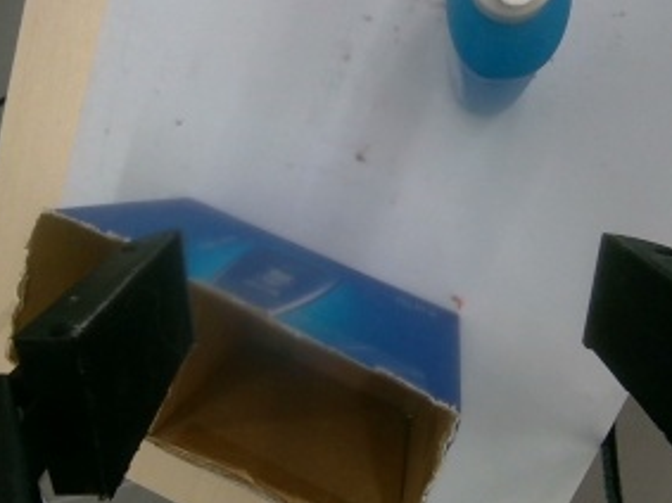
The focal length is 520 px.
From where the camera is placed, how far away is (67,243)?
11.63 inches

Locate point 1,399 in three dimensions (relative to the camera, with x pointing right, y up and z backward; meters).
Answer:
(-0.042, -0.018, -0.064)

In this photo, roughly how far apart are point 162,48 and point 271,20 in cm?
9.7

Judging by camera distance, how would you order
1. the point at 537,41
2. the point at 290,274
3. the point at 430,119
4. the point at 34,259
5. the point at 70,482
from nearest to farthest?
the point at 70,482 < the point at 537,41 < the point at 34,259 < the point at 290,274 < the point at 430,119

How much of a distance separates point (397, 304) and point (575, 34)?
226 millimetres

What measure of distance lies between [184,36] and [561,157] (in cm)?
31.0

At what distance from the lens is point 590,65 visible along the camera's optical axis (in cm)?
35.5

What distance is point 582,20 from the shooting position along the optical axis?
351mm

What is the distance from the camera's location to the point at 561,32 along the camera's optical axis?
0.214 m

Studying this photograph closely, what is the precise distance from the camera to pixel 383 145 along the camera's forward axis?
1.299 feet

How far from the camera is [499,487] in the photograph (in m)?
0.425

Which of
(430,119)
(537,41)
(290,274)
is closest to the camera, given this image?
(537,41)

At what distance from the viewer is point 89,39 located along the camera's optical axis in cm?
43.4

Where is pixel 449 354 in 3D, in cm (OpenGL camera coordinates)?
(6.9, -6.2, -31.3)

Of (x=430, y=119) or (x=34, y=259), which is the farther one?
(x=430, y=119)

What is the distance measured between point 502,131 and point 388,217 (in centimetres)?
10.5

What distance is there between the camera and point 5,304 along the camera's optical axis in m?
0.503

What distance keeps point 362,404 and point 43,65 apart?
40.0 centimetres

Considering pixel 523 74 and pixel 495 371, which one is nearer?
pixel 523 74

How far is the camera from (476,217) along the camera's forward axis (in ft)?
1.280

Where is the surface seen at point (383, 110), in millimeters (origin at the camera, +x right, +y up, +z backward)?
(36, 108, -391)

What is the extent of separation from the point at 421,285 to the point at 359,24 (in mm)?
205

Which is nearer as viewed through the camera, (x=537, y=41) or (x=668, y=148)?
(x=537, y=41)
